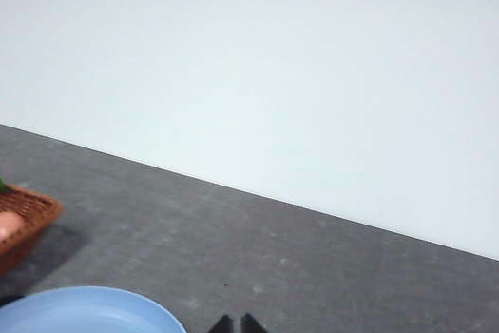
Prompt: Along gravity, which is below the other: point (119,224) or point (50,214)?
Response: Point (119,224).

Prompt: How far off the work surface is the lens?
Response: ~32.0 cm.

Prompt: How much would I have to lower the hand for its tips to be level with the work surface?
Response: ~23.6 cm.

